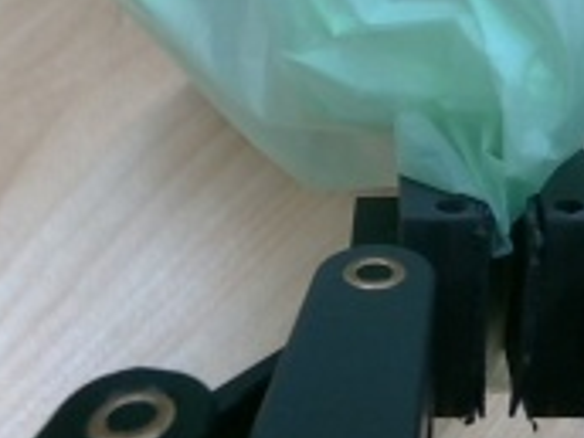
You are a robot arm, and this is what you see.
From where the picture was taken, point <76, 174> is about 0.226 m away.
The distance between the lens and point <263, 15> is 0.097 m.
Weighing point <11, 327> against point <344, 127> for camera distance, the nearer is point <344, 127>.
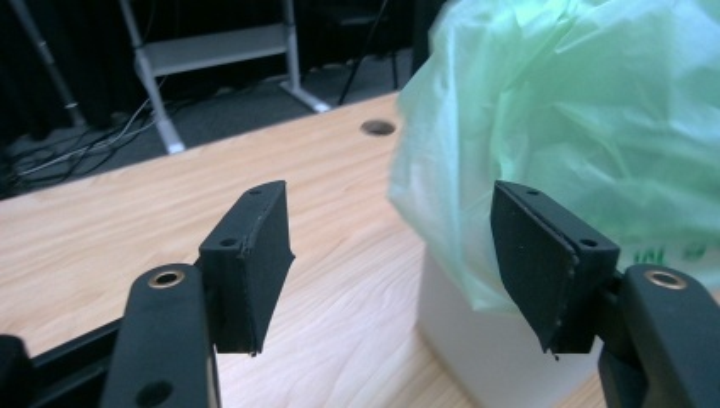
From where the picture was taken, point <272, 99> is about 2.178 m away.
The distance between the lens and point <270, 361> is 0.255 m.
Weighing point <382, 391> against point <340, 238> for camera distance, the nearer is point <382, 391>.
